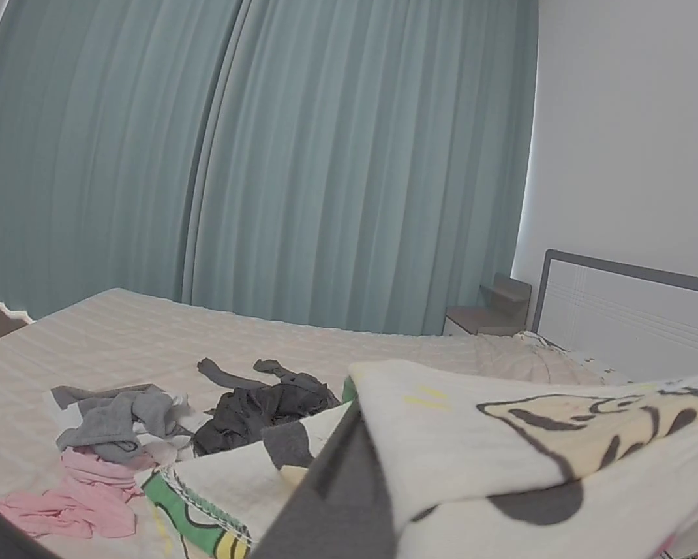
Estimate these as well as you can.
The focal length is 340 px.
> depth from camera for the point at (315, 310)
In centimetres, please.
173
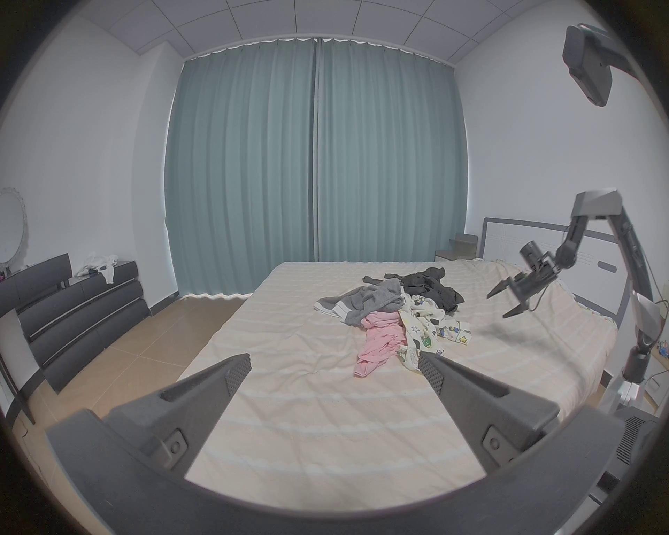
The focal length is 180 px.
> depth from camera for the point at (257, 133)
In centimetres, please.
136
